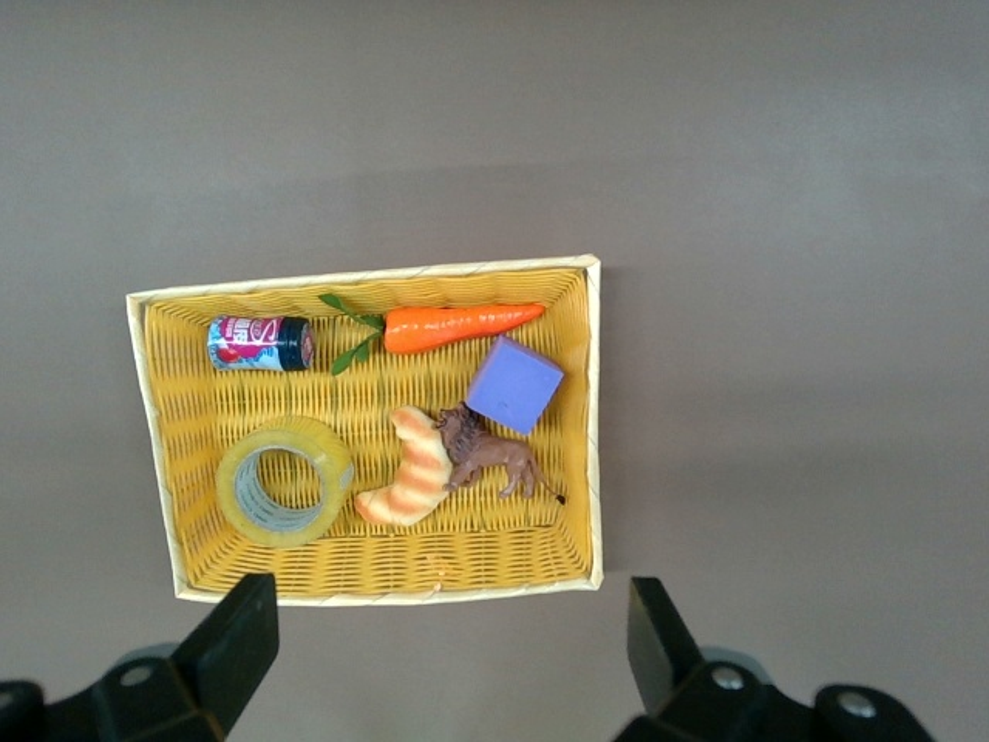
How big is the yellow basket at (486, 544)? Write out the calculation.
Actual size: about 38.3 cm
Edges: (155, 457), (597, 420)
Size in the image = sqrt((597 - 155)^2 + (457 - 420)^2) = 444 px
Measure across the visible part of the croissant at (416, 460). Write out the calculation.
Actual size: about 10.3 cm
Edges: (390, 522), (433, 421)
Size in the image = sqrt((433 - 390)^2 + (522 - 421)^2) = 110 px
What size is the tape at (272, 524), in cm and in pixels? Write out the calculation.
Actual size: about 12.0 cm
Edges: (229, 522), (343, 445)
Size in the image = sqrt((343 - 229)^2 + (522 - 445)^2) = 138 px
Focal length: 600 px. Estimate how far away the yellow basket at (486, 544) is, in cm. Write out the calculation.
Distance = focal length * actual size / size in the image = 600 * 38.3 / 444 = 51.8 cm
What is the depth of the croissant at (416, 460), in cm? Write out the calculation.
Distance = focal length * actual size / size in the image = 600 * 10.3 / 110 = 56.2 cm
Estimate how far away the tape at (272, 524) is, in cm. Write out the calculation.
Distance = focal length * actual size / size in the image = 600 * 12.0 / 138 = 52.2 cm
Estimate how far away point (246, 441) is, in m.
0.518
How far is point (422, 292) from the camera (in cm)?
50.7
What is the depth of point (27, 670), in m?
0.617
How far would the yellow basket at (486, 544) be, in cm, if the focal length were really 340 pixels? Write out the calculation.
Distance = focal length * actual size / size in the image = 340 * 38.3 / 444 = 29.3 cm
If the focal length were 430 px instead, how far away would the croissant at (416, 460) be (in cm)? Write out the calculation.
Distance = focal length * actual size / size in the image = 430 * 10.3 / 110 = 40.3 cm
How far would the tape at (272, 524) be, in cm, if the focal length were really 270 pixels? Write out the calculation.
Distance = focal length * actual size / size in the image = 270 * 12.0 / 138 = 23.5 cm
